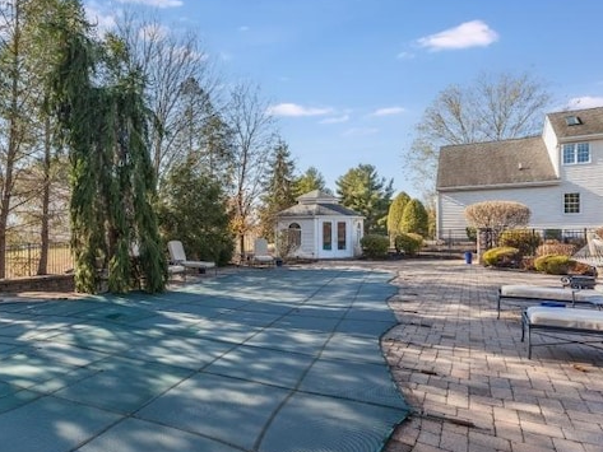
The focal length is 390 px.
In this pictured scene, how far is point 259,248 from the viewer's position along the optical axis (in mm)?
14823

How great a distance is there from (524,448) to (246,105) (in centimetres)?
1805

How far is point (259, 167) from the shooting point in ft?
61.7

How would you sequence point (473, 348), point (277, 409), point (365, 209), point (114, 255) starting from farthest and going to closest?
1. point (365, 209)
2. point (114, 255)
3. point (473, 348)
4. point (277, 409)

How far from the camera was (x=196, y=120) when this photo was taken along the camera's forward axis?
15208mm

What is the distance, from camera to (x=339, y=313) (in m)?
6.21

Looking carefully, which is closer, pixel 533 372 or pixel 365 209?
pixel 533 372

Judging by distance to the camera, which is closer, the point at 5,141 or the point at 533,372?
the point at 533,372

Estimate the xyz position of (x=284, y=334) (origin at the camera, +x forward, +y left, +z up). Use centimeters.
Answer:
(488, 21, -135)

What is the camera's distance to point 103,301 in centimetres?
671

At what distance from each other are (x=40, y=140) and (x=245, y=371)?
8516 mm

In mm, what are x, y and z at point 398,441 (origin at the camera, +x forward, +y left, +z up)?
(2479, -601, -1350)

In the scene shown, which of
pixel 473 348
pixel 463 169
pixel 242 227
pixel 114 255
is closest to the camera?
pixel 473 348

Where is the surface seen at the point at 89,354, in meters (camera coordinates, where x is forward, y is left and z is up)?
(3.79, 2.11, -1.28)

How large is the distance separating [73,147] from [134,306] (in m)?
3.58

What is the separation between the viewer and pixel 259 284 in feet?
31.6

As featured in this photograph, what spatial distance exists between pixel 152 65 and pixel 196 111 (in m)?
2.23

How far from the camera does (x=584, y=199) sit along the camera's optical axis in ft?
64.1

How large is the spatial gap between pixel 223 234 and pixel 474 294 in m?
8.20

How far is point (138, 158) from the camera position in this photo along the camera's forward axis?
7.94 metres

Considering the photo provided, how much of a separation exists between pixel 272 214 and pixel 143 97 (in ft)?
38.2

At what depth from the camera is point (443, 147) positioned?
23883 millimetres

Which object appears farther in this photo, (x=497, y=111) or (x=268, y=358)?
(x=497, y=111)
